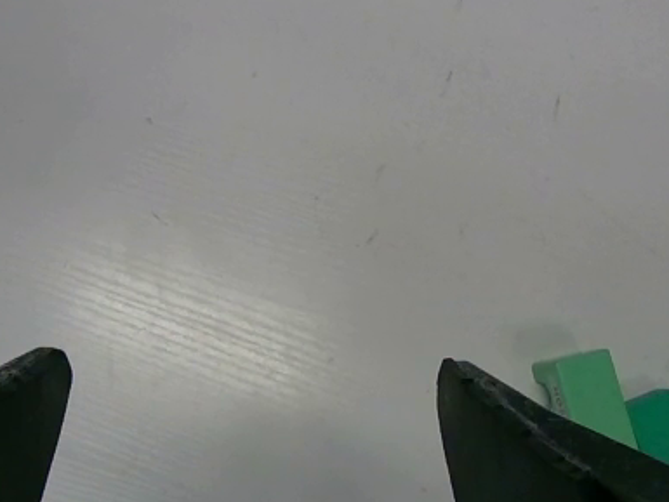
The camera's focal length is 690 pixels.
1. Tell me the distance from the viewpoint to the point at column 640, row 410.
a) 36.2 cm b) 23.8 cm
a)
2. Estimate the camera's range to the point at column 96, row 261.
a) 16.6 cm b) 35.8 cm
b)
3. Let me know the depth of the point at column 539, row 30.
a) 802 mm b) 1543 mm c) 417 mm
c)
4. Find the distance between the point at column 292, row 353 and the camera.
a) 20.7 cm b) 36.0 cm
b)
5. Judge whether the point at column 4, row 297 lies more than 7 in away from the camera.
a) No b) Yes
b)
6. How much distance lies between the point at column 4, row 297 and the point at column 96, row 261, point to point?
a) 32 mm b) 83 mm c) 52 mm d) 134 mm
c)
